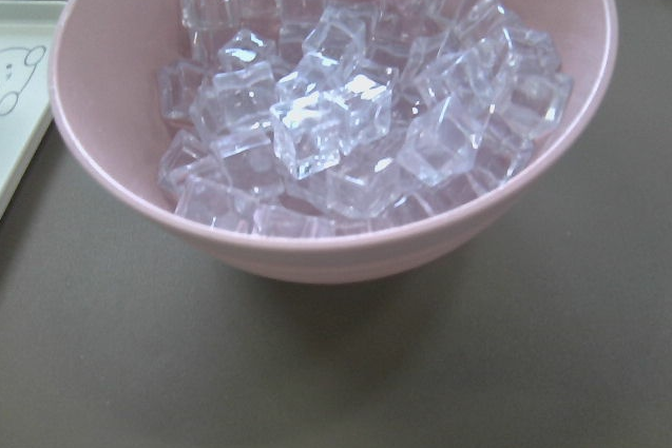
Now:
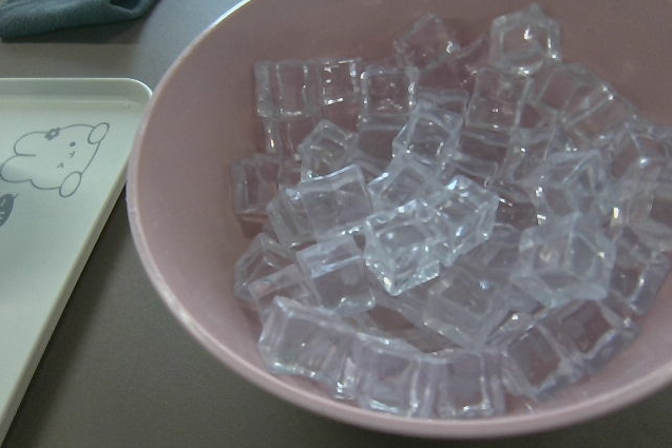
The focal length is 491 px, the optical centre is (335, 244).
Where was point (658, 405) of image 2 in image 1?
[544, 208]
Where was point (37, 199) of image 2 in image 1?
out of view
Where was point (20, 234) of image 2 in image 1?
out of view
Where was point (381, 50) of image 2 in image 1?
out of view
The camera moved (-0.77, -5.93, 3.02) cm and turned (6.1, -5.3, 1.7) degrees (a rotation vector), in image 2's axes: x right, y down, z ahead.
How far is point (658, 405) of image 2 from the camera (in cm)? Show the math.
In image 1: (544, 208)
Lens distortion: small
With the camera's turn undone = (544, 208) rotated by (-6.1, 5.3, -1.7) degrees = (599, 253)
Disparity in y = 253 − 405 = -152 px
Pixels from centre = 253 − 244 = 9 px
Depth = (focal length × move down − pixels from centre × move ahead) / disparity = (491 × (-5.93) − 9 × 3.02) / (-152) = (-2911.63 − 27.18) / (-152) = -2938.81 / (-152) = 19.3 cm
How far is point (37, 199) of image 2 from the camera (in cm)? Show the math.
In image 1: out of view, so can't triangulate
Estimated depth ≈ 29.1 cm
